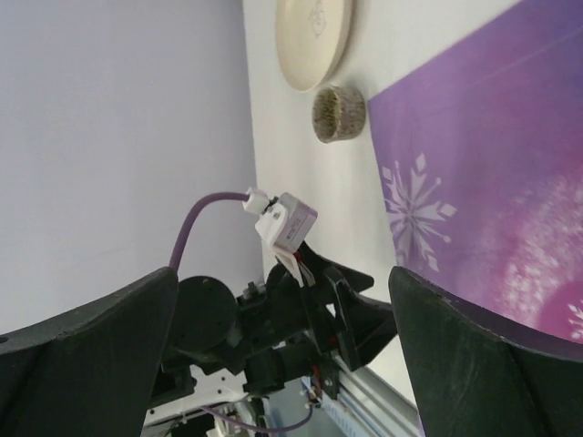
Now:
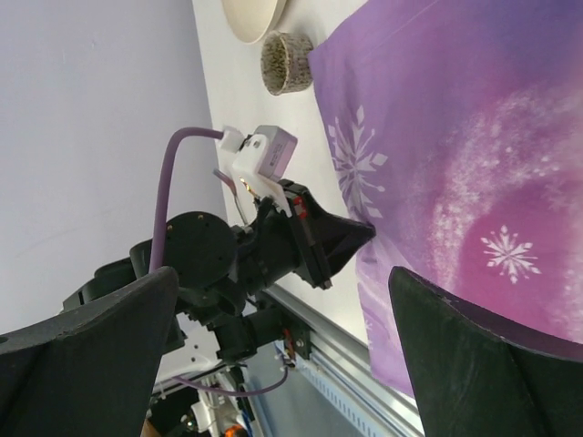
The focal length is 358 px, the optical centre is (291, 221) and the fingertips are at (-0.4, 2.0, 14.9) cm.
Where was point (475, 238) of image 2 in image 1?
[558, 304]
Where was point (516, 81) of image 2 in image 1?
out of view
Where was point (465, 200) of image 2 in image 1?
[545, 263]
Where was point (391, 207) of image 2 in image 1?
[453, 260]
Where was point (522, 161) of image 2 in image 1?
out of view
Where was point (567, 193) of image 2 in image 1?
out of view
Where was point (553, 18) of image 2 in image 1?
out of view
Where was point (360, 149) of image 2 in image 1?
[422, 196]
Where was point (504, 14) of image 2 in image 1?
out of view
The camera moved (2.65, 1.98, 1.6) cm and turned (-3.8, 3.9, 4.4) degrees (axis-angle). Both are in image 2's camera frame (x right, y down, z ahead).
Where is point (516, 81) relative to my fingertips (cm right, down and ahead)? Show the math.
Match in image 1: out of view, so can't triangulate
Depth by eye ≈ 23.1 cm
Right of the camera ≈ 14.8 cm
Down from the camera ≈ -9.2 cm
From the fingertips = (right, down, depth) − fingertips = (14.8, -9.2, 23.1) − (-0.4, 2.0, 14.9) = (15.2, -11.2, 8.2) cm
Would the fingertips close on that exact spot? no
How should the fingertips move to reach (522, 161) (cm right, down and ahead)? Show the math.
Match in image 1: out of view, so can't triangulate
Depth by eye ≈ 23.8 cm
Right of the camera ≈ 15.6 cm
Down from the camera ≈ -4.0 cm
From the fingertips = (right, down, depth) − fingertips = (15.6, -4.0, 23.8) − (-0.4, 2.0, 14.9) = (16.0, -6.0, 8.9) cm
Would the fingertips close on that exact spot? no
